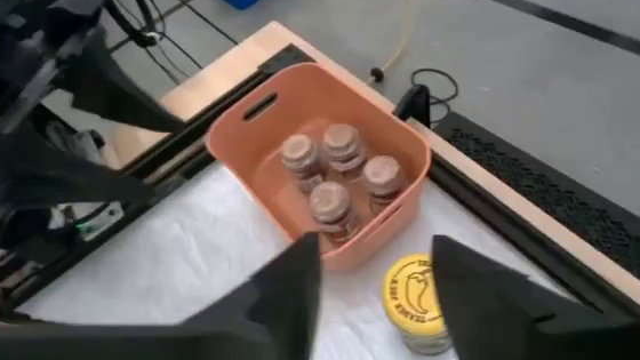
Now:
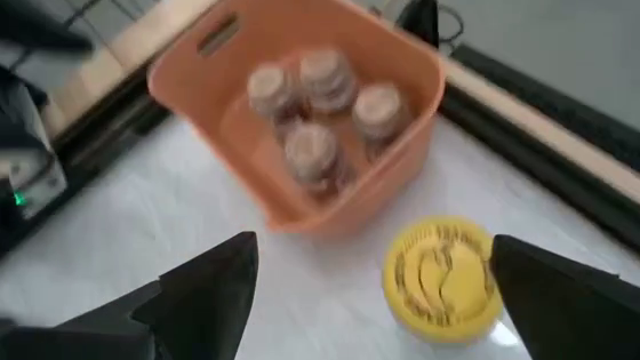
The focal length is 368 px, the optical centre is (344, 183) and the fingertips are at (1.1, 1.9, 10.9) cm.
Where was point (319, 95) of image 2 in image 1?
[336, 158]
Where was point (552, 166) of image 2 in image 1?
[509, 221]
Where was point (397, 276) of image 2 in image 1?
[391, 290]
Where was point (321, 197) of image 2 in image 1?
[335, 237]
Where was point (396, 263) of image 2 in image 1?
[391, 282]
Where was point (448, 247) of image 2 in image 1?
[426, 271]
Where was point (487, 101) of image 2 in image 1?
[463, 170]
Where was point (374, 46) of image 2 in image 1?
[380, 126]
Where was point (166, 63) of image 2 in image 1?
[219, 126]
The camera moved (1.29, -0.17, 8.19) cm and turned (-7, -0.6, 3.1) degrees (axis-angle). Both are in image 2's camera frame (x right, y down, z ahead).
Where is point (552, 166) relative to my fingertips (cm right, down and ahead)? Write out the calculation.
In image 1: (509, 221)
Lens distortion: small
Corrected for the turn = (509, 221) rotated by (7, 0.6, -3.1) degrees = (514, 167)
Disparity in x = 514 - 552 = -38 px
Pixels from centre = 514 - 344 = 170 px
Depth = (focal length * move right - pixels from centre * move ahead) / disparity = (368 * 1.29 - 170 * 8.19) / (-38) = (474.72 - 1392.3) / (-38) = -917.58 / (-38) = 24.1 cm
Right of the camera ≈ 13.8 cm
Down from the camera ≈ -1.2 cm
From the fingertips = (right, down, depth) - fingertips = (13.8, -1.2, 24.1) - (1.1, 1.9, 10.9) = (12.7, -3.1, 13.2) cm
If I closed now, would that point be between the fingertips? no
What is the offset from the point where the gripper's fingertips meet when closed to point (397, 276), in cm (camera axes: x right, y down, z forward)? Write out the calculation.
In image 1: (391, 290)
Lens distortion: small
Corrected for the turn = (391, 290) rotated by (7, 0.6, -3.1) degrees = (398, 240)
Disparity in y = 240 - 276 = -36 px
Pixels from centre = 240 - 183 = 57 px
Depth = (focal length * move down - pixels from centre * move ahead) / disparity = (368 * (-0.17) - 57 * 8.19) / (-36) = (-62.56 - 466.83) / (-36) = -529.39 / (-36) = 14.7 cm
Right of the camera = (x - centre x) * depth / focal length = (397 - 344) * 14.7 / 368 = 2.1 cm
Down from the camera = (y - centre y) * depth / focal length = (276 - 183) * 14.7 / 368 = 3.7 cm
From the fingertips = (right, down, depth) - fingertips = (2.1, 3.7, 14.7) - (1.1, 1.9, 10.9) = (1.0, 1.8, 3.8) cm
If I closed now, would that point be between the fingertips? no
